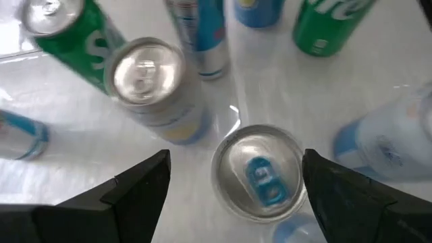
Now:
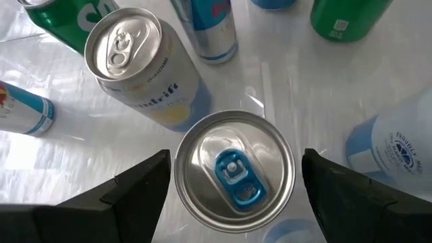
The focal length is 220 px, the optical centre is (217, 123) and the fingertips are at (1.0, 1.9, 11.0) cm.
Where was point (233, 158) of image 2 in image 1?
[260, 165]
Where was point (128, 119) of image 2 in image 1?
[129, 137]
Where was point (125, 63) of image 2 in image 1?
[150, 89]
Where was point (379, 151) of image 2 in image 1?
[364, 150]
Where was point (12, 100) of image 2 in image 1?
[10, 125]
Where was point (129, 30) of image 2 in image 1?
[150, 58]
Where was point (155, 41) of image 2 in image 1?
[178, 69]
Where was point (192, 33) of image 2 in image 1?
[192, 53]
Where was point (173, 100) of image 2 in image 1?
[186, 118]
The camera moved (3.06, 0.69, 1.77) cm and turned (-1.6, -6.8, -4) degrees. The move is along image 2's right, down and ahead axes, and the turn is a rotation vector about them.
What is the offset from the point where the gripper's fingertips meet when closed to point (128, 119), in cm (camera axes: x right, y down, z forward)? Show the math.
In image 1: (129, 137)
Lens distortion: small
Without the rotation = (129, 137) rotated by (1.6, 6.8, 4) degrees = (158, 125)
Parallax in x = 158 - 128 = 30 px
Pixels from centre = 158 - 217 = -59 px
Depth = (focal length * move right - pixels from centre * move ahead) / parallax = (220 * 3.06 - (-59) * 1.77) / 30 = (673.2 - (-104.43)) / 30 = 777.63 / 30 = 25.9 cm
Right of the camera = (x - centre x) * depth / focal length = (128 - 217) * 25.9 / 220 = -10.5 cm
Down from the camera = (y - centre y) * depth / focal length = (119 - 123) * 25.9 / 220 = -0.5 cm
From the fingertips = (right, down, depth) - fingertips = (-10.5, -0.5, 25.9) - (1.0, 1.9, 11.0) = (-11.5, -2.4, 14.9) cm
Between the fingers? no
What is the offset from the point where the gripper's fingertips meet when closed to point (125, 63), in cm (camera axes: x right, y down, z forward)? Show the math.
In image 1: (150, 89)
Lens distortion: small
Without the rotation = (150, 89) rotated by (1.6, 6.8, 4) degrees = (180, 80)
Parallax in x = 180 - 125 = 55 px
Pixels from centre = 180 - 217 = -37 px
Depth = (focal length * move right - pixels from centre * move ahead) / parallax = (220 * 3.06 - (-37) * 1.77) / 55 = (673.2 - (-65.49)) / 55 = 738.69 / 55 = 13.4 cm
Right of the camera = (x - centre x) * depth / focal length = (125 - 217) * 13.4 / 220 = -5.6 cm
Down from the camera = (y - centre y) * depth / focal length = (63 - 123) * 13.4 / 220 = -3.7 cm
From the fingertips = (right, down, depth) - fingertips = (-5.6, -3.7, 13.4) - (1.0, 1.9, 11.0) = (-6.6, -5.6, 2.4) cm
Between the fingers? no
